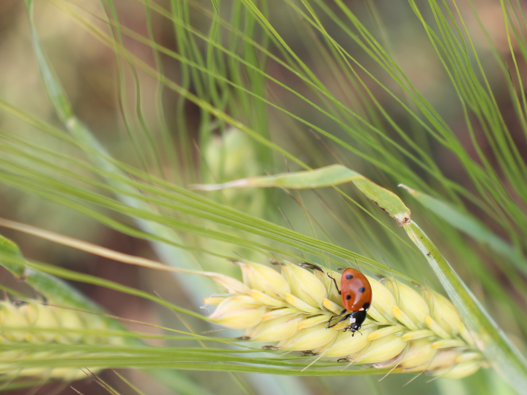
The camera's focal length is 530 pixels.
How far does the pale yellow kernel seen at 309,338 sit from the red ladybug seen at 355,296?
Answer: 0.007 m
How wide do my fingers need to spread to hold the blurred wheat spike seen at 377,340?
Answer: 0.011 m
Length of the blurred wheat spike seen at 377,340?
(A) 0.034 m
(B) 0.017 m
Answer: A
